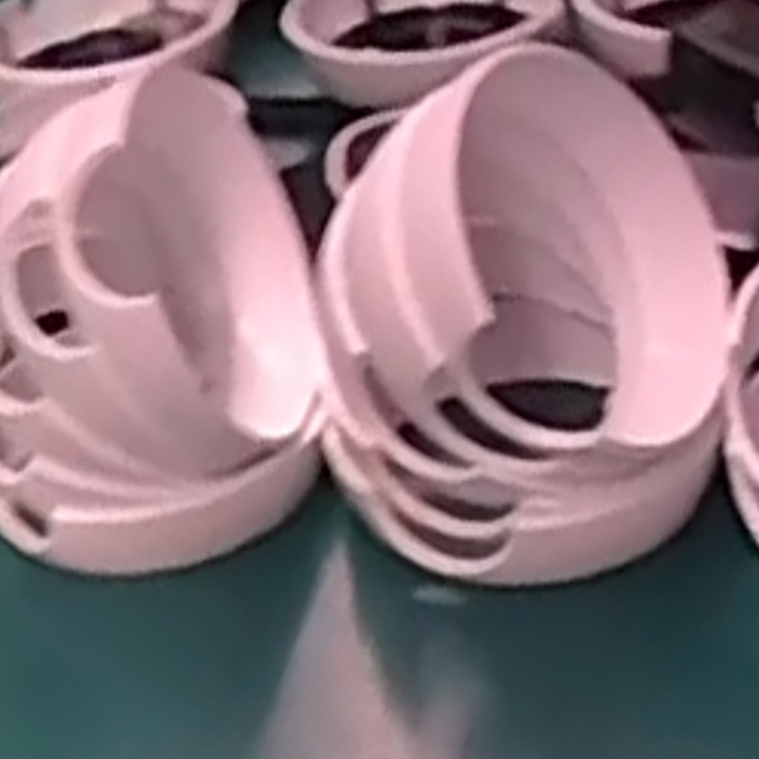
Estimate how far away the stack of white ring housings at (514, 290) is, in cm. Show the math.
Endpoints: (524, 41), (521, 587)
Actual span: about 15.7 cm
Apparent span = sqrt((524 - 521)^2 + (587 - 41)^2) = 546 px
Focal length: about 1930 px
Distance from the camera = focal length * actual span / apparent span = 1930 * 15.7 / 546 = 55.5 cm
